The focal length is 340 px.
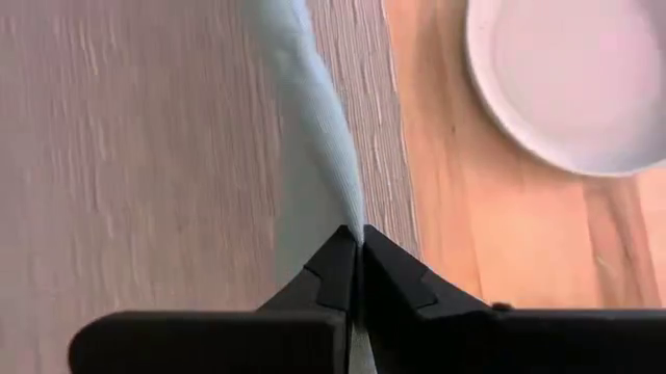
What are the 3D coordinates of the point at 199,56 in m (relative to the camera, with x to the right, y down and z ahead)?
(-0.099, -0.098, 0.249)

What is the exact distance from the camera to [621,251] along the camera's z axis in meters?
0.263

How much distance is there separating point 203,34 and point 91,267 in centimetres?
18.7

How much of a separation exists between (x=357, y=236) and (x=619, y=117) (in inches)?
11.38

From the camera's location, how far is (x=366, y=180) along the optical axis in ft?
0.829

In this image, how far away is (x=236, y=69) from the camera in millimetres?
251

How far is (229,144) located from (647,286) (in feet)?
1.121

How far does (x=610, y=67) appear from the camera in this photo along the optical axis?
10.60 inches

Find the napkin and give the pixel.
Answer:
[311, 135]

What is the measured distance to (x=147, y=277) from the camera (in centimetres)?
23.8

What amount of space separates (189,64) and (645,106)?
0.359m

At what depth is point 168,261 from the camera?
24.0 cm

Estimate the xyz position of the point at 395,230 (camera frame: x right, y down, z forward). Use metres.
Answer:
(0.047, 0.031, 0.252)

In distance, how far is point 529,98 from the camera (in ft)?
0.862

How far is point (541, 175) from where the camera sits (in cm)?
26.2
